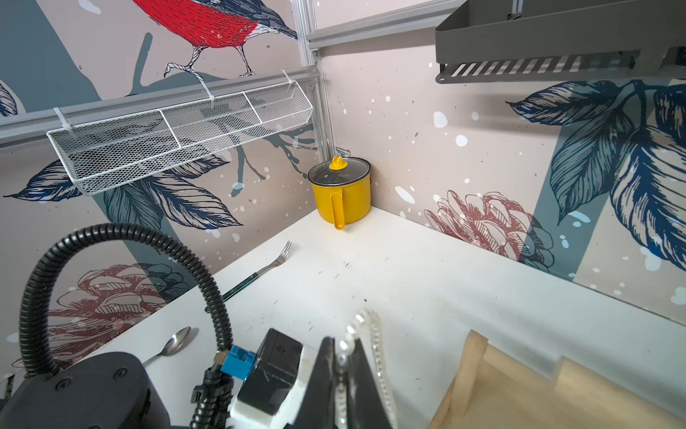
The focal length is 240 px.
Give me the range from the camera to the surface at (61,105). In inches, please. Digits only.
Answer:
15.2
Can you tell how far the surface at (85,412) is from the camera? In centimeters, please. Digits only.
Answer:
12.8
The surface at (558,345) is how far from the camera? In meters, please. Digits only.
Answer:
0.352
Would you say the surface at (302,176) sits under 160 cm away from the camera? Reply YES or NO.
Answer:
YES
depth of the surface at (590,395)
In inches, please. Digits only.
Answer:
4.2
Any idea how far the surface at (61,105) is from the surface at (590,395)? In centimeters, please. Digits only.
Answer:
66.7
